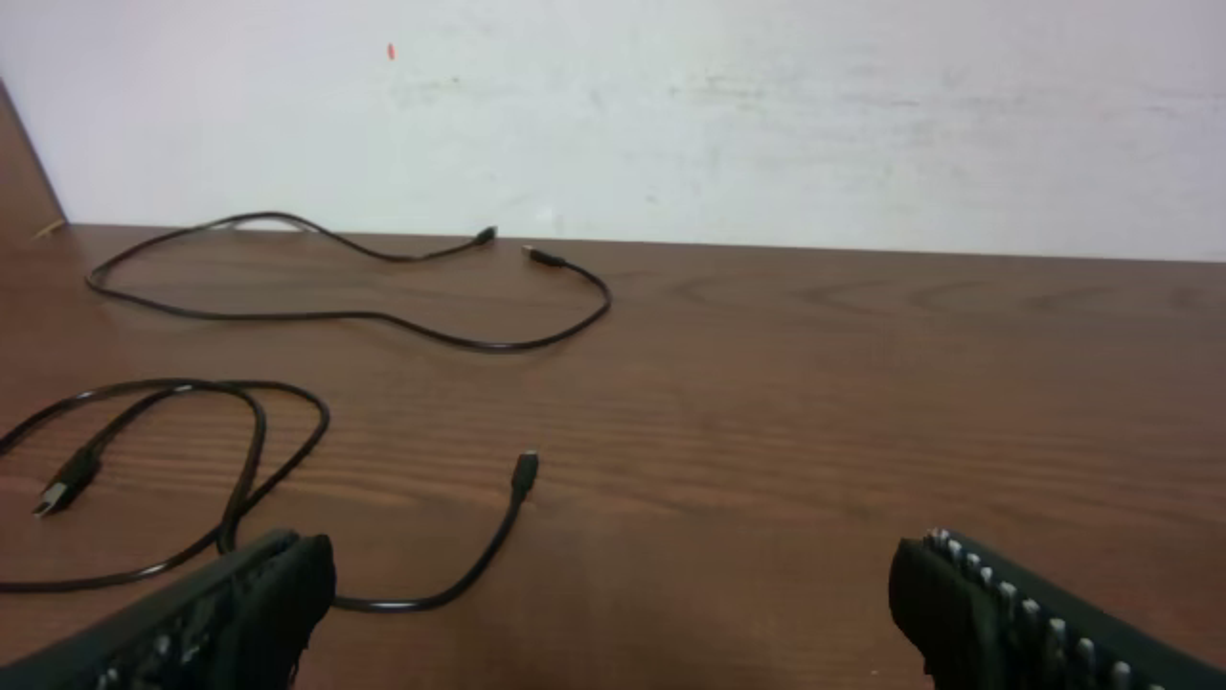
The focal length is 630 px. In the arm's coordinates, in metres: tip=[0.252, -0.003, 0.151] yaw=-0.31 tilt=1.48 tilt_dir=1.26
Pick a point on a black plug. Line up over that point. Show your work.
Black plug: pixel (79, 470)
Spot straight below the gripper: below the image
Offset right in the image ≈ -0.280 m
Offset up in the image ≈ 0.178 m
Image right, in the arm's axes = (cos(yaw), sin(yaw)) = (cos(-0.31), sin(-0.31)) = (0.952, -0.305)
Image up, in the arm's axes = (-sin(yaw), cos(yaw)) = (0.305, 0.952)
Move = offset right × image right + offset up × image up = -0.280 × (0.952, -0.305) + 0.178 × (0.305, 0.952) = (-0.212, 0.255) m
New position = tip + move = (0.252, -0.003) + (-0.212, 0.255) = (0.040, 0.252) m
Distance to move = √((-0.212)² + 0.255²) = 0.332 m
Already lined up (within 0.02 m)? 0.332 ≥ 0.02, so no
